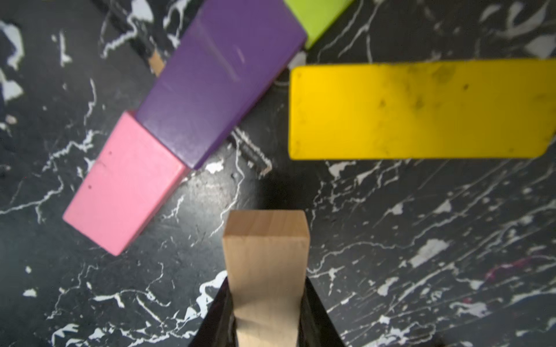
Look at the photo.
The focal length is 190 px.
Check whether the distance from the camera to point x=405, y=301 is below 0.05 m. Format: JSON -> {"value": false}
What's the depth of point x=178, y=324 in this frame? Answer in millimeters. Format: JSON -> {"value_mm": 129}
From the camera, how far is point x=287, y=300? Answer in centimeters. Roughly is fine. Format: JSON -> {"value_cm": 8}
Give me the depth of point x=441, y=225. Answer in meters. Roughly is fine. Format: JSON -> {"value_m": 0.10}
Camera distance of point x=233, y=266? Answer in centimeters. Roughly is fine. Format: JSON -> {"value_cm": 7}
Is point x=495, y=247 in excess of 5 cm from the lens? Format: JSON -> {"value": true}
